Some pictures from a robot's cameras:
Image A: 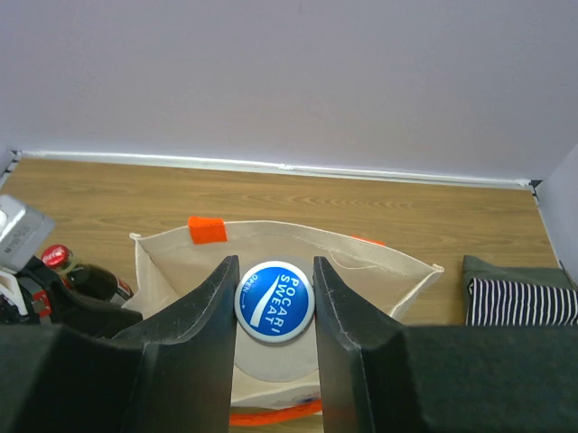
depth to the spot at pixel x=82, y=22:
54.1 cm
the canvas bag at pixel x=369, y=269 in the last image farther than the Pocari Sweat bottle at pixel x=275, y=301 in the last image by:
27.1 cm
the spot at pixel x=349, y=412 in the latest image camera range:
6.4 cm
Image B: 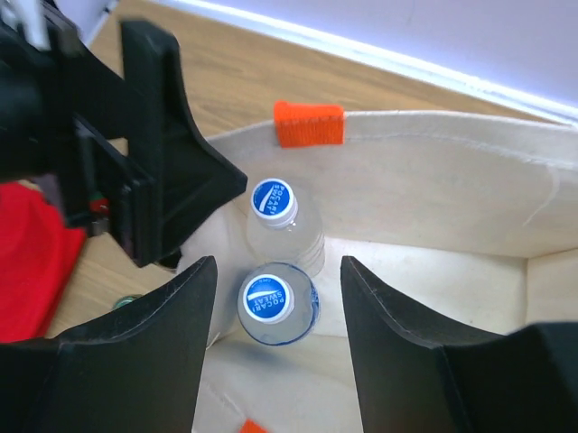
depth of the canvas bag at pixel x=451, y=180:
25.6 cm
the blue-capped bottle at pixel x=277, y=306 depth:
21.4 cm
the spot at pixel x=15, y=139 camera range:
12.6 cm
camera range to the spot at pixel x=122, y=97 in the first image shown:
65.6 cm
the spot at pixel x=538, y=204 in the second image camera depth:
25.0 cm
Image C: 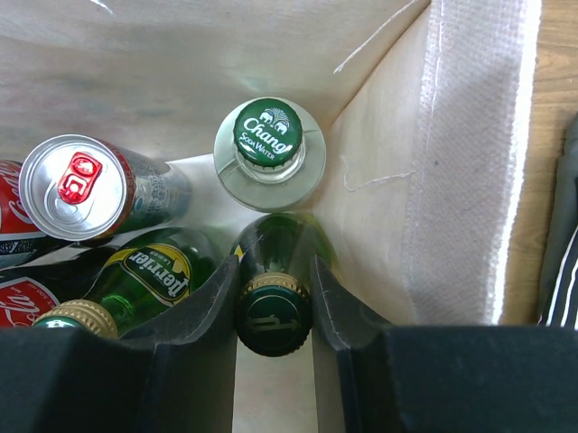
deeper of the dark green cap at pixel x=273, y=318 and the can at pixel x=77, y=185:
the can
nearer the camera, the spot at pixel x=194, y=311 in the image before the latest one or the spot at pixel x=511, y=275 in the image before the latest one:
the spot at pixel x=194, y=311 in the image before the latest one
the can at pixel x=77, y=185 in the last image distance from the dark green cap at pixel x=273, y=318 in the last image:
11.9 cm
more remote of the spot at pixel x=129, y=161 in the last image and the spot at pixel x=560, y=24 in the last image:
the spot at pixel x=560, y=24 in the last image
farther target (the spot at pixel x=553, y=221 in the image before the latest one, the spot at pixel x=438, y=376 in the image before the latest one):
the spot at pixel x=553, y=221 in the image before the latest one
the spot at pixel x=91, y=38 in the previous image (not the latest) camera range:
56.8 cm
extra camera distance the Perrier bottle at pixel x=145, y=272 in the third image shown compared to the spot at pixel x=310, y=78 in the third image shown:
3.1 cm
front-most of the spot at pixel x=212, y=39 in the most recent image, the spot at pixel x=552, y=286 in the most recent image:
the spot at pixel x=212, y=39 in the most recent image
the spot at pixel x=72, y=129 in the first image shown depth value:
73.5 cm
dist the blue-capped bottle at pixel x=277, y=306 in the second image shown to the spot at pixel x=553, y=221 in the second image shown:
22.4 cm
